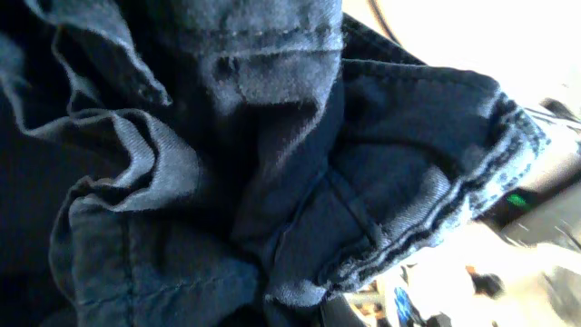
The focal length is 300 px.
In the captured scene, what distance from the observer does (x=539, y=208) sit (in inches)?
9.92

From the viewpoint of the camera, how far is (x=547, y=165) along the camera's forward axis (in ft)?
0.760

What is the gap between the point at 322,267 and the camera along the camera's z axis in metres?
0.078

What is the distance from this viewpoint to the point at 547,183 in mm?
239

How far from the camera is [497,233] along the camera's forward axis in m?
0.282

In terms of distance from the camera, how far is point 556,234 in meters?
0.272
